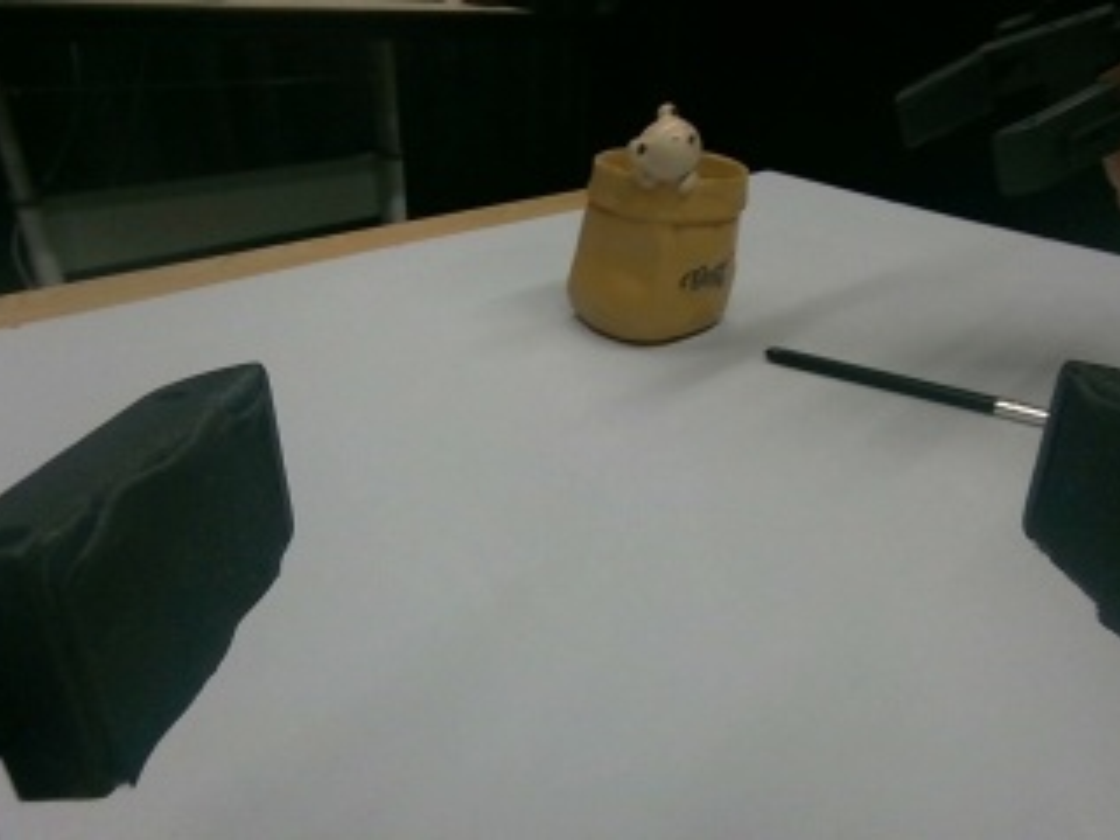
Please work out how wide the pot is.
7.4 cm.
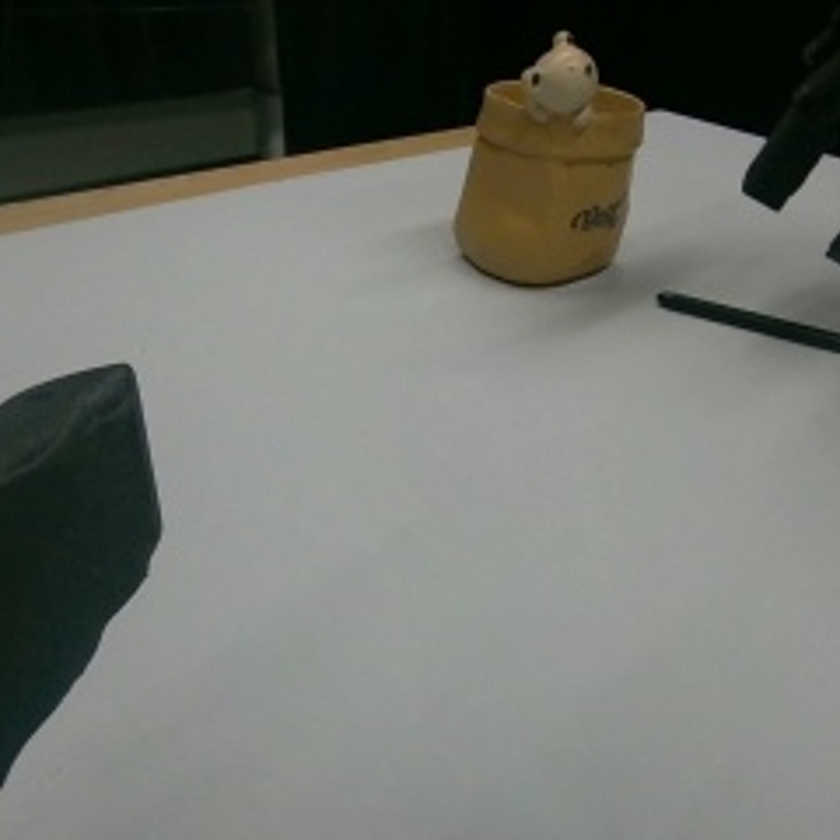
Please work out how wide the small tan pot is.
7.5 cm.
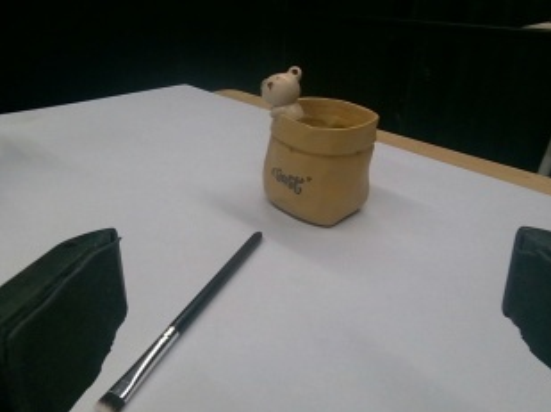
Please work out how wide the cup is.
7.6 cm.
